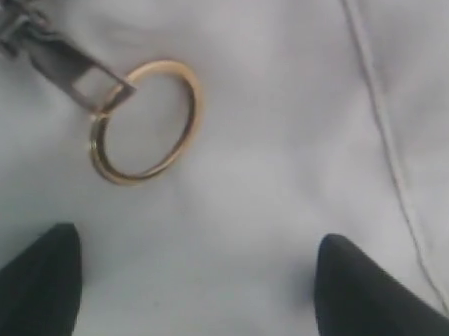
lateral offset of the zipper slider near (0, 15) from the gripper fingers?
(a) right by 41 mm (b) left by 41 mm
(b)
